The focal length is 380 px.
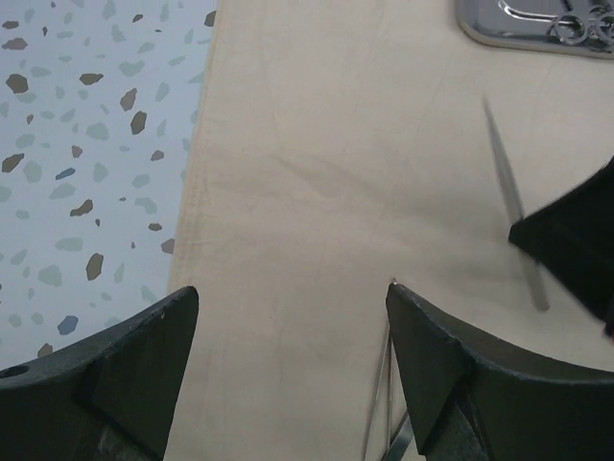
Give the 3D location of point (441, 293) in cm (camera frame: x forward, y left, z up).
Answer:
(26.5, -9.1, -4.2)

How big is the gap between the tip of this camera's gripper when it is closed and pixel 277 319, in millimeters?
123

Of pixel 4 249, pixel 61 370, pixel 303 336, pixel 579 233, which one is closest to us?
pixel 61 370

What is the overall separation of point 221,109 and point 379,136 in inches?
5.01

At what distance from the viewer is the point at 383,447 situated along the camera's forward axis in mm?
247

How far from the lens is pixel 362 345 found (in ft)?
0.85

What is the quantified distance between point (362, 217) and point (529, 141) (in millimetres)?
144

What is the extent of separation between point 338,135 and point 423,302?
19.4 centimetres

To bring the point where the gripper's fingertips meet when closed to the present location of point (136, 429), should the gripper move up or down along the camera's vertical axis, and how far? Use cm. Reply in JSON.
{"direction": "down", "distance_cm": 2.6}

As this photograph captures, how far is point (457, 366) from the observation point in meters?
0.08

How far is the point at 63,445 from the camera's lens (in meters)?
0.07

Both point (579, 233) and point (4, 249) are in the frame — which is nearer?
point (579, 233)

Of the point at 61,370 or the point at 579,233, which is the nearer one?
the point at 61,370

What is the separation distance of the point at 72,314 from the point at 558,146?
388mm

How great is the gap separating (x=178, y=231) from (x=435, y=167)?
19.9 cm

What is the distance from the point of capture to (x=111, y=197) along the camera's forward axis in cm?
28.9

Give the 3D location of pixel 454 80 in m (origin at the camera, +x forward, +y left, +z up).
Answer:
(0.298, -0.113, 0.123)

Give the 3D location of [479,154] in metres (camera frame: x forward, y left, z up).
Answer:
(0.285, -0.127, 0.061)

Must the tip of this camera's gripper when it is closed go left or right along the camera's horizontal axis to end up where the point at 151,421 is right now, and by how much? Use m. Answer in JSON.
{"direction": "left", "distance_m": 0.037}

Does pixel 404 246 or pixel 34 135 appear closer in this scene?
pixel 404 246

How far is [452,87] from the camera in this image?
29.7 cm

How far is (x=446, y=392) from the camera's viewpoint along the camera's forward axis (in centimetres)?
8.9

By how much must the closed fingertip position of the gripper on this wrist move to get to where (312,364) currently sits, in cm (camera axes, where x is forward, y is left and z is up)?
(11.0, -0.8, -6.6)

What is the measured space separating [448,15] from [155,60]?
249 millimetres

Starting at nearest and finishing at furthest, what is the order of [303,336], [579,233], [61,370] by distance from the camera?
[61,370] → [579,233] → [303,336]

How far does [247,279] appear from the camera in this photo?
270mm

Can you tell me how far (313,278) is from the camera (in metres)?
0.27
